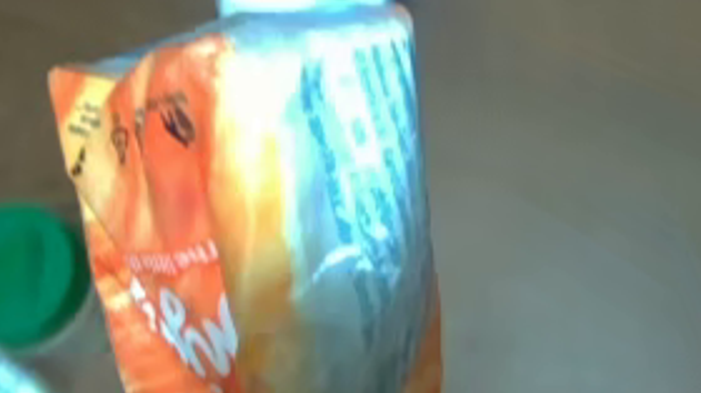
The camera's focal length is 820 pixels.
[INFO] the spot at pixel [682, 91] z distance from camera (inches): 17.9
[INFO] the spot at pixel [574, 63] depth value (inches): 18.3
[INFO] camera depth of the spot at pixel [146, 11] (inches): 19.9
